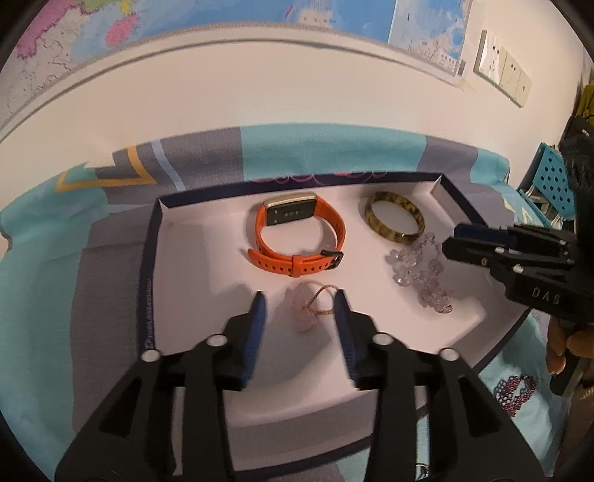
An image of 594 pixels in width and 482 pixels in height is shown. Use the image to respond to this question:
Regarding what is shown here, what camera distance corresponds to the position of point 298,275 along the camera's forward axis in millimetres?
152

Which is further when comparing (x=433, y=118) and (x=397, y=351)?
(x=433, y=118)

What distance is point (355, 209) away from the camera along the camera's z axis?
0.673ft

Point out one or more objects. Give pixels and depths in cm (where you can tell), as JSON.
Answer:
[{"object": "pink pendant", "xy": [306, 310], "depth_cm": 14.0}, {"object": "patterned cloth", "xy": [45, 282]}, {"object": "white tray", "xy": [193, 267], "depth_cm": 15.0}]

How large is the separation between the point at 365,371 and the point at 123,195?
0.273m

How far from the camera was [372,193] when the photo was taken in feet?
0.710

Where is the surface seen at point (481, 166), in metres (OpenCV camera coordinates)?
(0.381, -0.152, 0.344)

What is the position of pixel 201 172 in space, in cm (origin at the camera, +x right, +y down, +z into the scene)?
(-10.2, -7.0, 21.7)

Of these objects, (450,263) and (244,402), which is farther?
(450,263)

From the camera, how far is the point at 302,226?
0.609 feet

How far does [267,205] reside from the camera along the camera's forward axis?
164 mm

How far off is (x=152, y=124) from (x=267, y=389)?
25.1 centimetres

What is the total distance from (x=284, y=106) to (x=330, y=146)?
69 mm

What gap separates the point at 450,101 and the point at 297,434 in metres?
0.423

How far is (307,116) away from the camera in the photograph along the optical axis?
0.227 metres

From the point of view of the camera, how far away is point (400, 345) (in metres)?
0.071

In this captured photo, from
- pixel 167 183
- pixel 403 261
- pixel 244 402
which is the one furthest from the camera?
pixel 167 183

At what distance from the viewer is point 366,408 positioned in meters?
0.103
